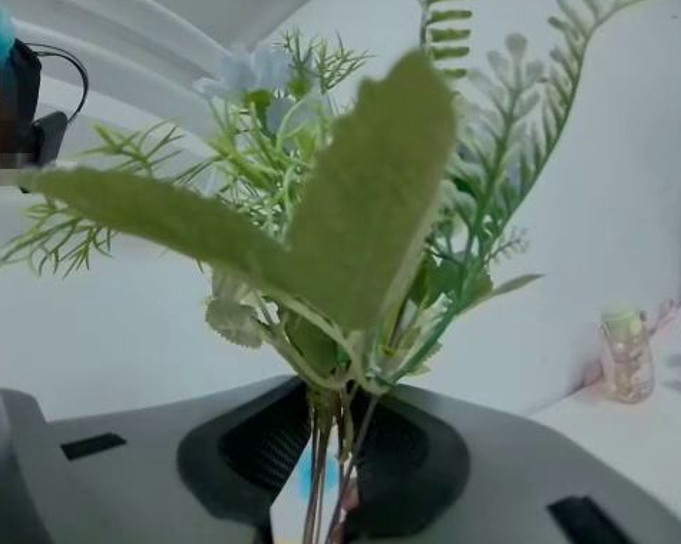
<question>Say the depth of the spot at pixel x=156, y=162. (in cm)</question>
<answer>61.1 cm.</answer>
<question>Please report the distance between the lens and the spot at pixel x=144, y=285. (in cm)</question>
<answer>49.1 cm.</answer>
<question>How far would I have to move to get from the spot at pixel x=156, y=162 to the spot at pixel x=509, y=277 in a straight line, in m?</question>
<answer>1.137 m.</answer>
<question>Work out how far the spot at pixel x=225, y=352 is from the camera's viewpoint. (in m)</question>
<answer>0.608 m.</answer>
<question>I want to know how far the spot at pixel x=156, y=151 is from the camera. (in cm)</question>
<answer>58.5 cm.</answer>
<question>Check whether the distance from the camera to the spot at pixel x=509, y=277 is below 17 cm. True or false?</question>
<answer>False.</answer>
